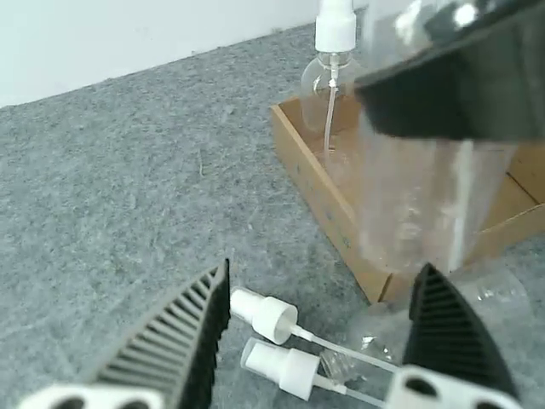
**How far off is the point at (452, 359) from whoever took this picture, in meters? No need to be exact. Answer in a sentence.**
Measured from the camera, the point at (452, 359) is 0.08 m away.

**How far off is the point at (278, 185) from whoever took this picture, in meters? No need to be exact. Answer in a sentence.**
Measured from the camera, the point at (278, 185) is 0.31 m away.

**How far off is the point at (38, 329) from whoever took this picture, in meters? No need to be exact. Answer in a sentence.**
Measured from the camera, the point at (38, 329) is 0.25 m away.

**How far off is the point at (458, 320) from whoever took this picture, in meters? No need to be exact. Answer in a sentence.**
Measured from the camera, the point at (458, 320) is 0.09 m away.

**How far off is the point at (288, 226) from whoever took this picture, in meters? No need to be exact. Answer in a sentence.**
Measured from the camera, the point at (288, 226) is 0.29 m away.

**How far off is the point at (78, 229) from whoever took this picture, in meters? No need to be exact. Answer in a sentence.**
Measured from the camera, the point at (78, 229) is 0.29 m away.

